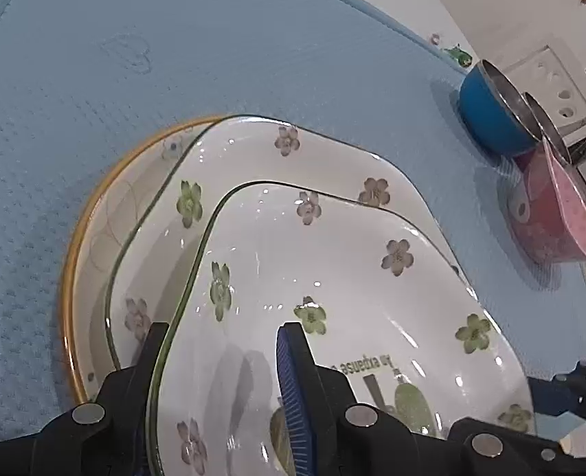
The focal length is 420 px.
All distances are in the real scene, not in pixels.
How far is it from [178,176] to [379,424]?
0.11 m

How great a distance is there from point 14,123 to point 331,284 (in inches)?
6.00

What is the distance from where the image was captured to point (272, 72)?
269mm

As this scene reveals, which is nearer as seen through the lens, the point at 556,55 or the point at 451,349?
the point at 451,349

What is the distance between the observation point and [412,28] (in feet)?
1.78

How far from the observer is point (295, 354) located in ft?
0.34

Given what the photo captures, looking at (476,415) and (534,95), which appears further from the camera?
(534,95)

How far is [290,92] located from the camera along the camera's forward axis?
0.27 meters

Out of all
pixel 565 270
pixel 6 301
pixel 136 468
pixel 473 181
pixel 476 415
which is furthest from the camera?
pixel 565 270

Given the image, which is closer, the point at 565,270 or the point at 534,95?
the point at 565,270

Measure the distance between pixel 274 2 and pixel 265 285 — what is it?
0.28 m

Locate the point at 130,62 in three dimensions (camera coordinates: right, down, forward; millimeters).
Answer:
(-85, -96, 202)

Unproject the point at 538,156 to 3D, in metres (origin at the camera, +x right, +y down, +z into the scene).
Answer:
(0.254, -0.079, 0.375)

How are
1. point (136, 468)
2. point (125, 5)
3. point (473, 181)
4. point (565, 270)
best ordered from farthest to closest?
point (565, 270) → point (473, 181) → point (125, 5) → point (136, 468)

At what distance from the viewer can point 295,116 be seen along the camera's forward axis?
25.9 cm

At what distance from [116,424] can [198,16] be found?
262mm

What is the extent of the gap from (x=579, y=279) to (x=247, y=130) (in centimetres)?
54.1

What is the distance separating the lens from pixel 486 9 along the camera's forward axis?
3.667ft

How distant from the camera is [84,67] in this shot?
18.3 centimetres

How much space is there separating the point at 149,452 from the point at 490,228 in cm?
35.8

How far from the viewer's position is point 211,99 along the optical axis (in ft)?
0.73

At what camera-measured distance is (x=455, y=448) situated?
7.4 centimetres

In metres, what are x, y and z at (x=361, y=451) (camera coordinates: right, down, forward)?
(0.014, 0.040, 0.072)
